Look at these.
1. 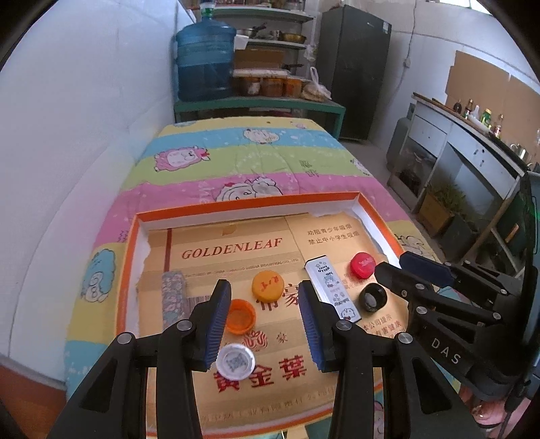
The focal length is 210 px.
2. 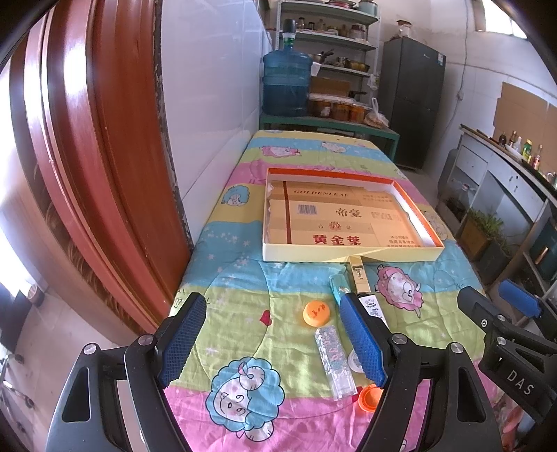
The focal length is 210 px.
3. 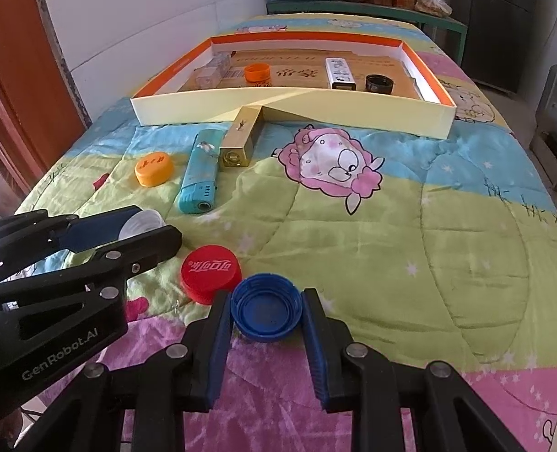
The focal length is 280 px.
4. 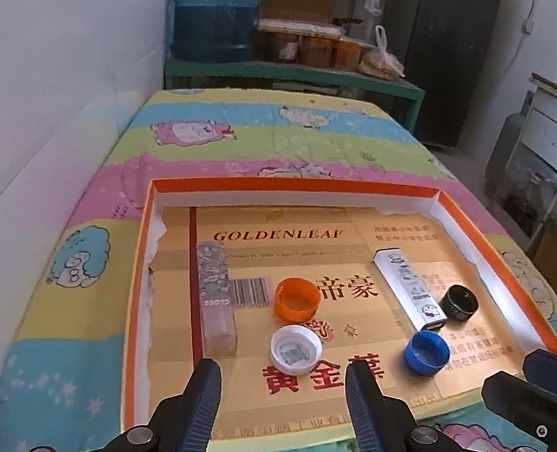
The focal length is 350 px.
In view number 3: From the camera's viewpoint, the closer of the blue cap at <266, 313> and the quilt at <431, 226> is the blue cap.
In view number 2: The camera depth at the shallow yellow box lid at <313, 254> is 27.8 centimetres.
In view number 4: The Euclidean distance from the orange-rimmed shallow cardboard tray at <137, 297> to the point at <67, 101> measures 23.0 centimetres.
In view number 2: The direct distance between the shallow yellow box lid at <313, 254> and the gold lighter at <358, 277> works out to 6.7 centimetres.
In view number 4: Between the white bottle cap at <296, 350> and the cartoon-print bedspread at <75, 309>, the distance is 15.4 centimetres.
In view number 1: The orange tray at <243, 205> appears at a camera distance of 24.6 centimetres.
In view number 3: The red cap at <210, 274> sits 13.0 centimetres from the camera.
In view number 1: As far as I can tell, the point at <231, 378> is 13.0 centimetres from the camera.
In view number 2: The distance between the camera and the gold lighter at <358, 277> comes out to 25.5 centimetres.
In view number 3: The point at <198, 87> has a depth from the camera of 28.4 centimetres.
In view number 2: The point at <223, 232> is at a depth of 32.7 centimetres.
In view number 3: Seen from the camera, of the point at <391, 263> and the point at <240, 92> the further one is the point at <240, 92>.
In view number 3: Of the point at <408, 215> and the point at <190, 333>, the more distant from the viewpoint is the point at <408, 215>.
